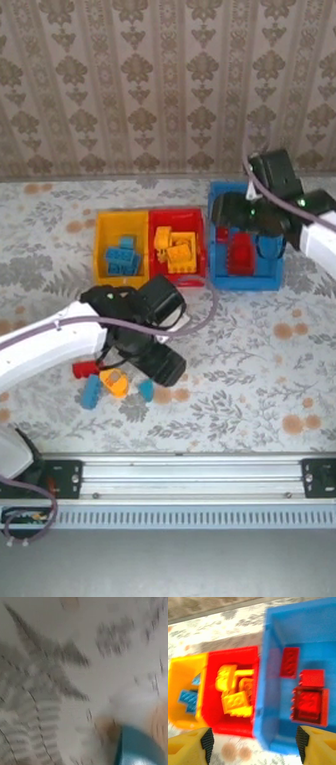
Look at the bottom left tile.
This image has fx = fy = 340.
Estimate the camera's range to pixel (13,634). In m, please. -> 0.179 meters.
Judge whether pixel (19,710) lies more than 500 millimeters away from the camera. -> No.
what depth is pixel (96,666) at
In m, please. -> 0.179 meters.
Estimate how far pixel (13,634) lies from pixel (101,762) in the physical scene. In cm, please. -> 8.3 centimeters.
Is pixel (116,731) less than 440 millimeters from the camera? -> Yes.
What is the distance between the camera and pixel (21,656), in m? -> 0.182 meters.
